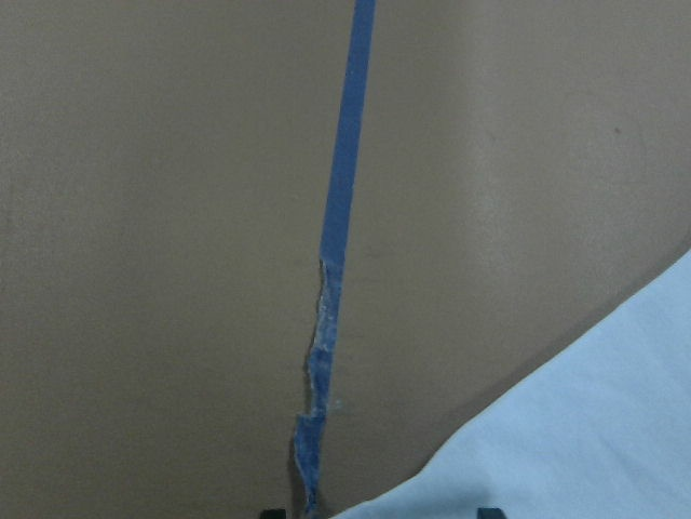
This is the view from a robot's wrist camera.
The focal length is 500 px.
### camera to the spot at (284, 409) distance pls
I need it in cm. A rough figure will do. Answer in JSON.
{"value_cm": 17}

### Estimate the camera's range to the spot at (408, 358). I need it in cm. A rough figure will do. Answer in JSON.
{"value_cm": 18}

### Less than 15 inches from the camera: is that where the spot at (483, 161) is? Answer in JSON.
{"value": true}

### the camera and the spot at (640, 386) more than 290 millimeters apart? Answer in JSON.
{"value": false}

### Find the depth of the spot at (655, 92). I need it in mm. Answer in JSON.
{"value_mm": 239}

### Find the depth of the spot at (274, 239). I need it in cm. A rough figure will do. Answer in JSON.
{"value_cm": 19}

